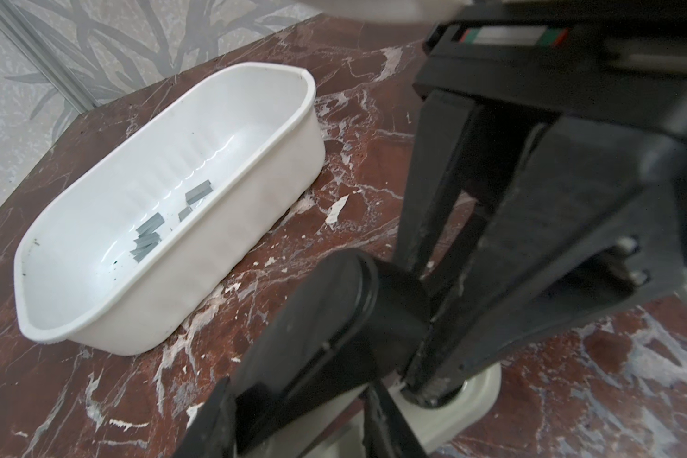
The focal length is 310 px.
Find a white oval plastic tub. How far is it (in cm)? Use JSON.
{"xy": [236, 134], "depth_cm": 34.0}
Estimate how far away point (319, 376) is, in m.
0.081
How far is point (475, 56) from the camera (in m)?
0.089
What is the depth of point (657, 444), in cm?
11.2
